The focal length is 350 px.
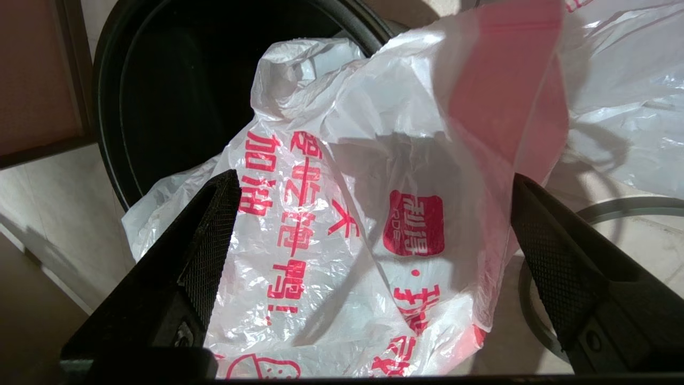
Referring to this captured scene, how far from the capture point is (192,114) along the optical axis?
322 millimetres

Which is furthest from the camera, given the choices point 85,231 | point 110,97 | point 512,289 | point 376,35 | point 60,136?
point 85,231

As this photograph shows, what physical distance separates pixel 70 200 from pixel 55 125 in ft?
1.063

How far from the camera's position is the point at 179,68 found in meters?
0.283

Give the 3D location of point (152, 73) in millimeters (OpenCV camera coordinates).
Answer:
(-144, -93, 265)

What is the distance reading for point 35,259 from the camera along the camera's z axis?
3.662 ft

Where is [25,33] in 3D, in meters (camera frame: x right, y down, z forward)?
(-0.495, -0.254, 0.547)

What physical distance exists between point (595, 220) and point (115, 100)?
0.477 m

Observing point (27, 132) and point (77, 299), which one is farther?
point (77, 299)

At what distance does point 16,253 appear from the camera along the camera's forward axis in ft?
3.613

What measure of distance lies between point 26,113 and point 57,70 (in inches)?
3.49

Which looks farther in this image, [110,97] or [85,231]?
[85,231]

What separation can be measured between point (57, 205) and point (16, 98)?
45.0 cm

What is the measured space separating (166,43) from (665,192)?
1.455 ft

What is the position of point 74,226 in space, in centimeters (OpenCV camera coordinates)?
(-70.8, 8.2, 92.3)

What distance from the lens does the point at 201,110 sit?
0.329 metres

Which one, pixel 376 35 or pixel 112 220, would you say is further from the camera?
pixel 112 220

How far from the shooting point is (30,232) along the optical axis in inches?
41.30

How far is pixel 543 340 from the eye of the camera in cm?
47.7

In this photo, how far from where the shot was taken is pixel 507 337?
1.680 ft

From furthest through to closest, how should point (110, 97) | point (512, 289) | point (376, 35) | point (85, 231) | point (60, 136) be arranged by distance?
point (85, 231) > point (60, 136) > point (512, 289) > point (110, 97) > point (376, 35)

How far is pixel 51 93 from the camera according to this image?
0.610 m
